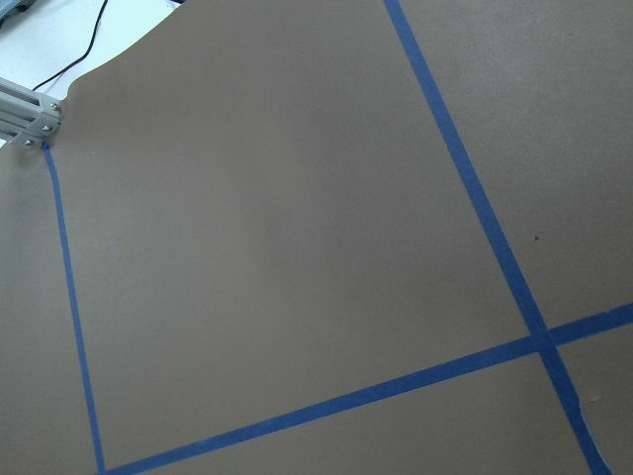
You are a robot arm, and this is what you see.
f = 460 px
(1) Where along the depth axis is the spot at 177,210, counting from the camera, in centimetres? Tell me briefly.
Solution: Approximately 43.6 centimetres.
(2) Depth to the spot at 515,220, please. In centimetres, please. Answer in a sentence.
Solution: Its depth is about 30.2 centimetres.
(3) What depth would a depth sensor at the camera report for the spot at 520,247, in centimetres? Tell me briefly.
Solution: Maybe 29.8 centimetres.
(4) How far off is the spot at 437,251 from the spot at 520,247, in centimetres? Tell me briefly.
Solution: 5.4 centimetres or so.
